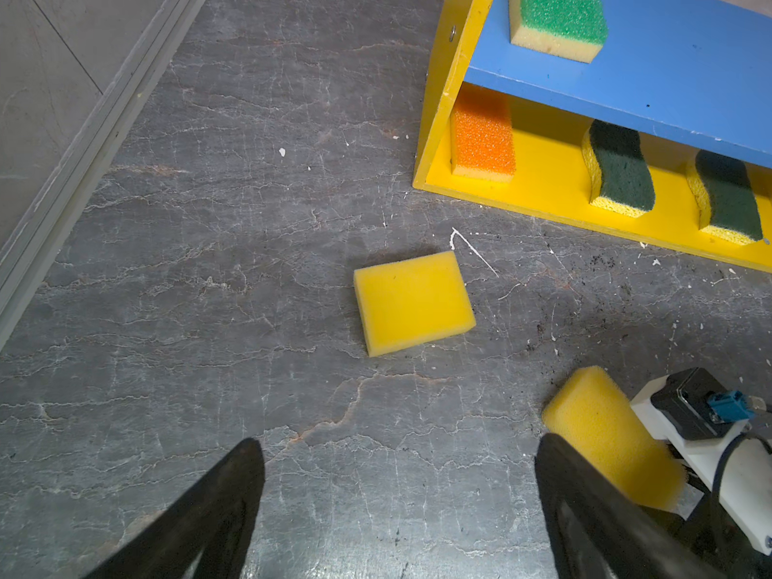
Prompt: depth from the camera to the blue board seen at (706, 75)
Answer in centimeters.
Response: 28.8 centimetres

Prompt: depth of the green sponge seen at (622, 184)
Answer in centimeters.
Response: 37.7 centimetres

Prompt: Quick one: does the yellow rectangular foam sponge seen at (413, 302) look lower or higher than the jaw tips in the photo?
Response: higher

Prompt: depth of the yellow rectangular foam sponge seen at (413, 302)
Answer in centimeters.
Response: 28.7 centimetres

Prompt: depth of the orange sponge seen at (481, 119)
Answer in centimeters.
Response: 37.4 centimetres

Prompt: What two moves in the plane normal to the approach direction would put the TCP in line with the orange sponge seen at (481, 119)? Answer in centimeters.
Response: 9.7 centimetres right, 7.1 centimetres up

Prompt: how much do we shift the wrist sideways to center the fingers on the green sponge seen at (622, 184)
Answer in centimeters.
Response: 26.2 centimetres right

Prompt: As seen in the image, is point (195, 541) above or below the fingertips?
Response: below

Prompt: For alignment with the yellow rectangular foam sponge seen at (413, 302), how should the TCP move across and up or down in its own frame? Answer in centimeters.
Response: 1.4 centimetres right, 6.1 centimetres down

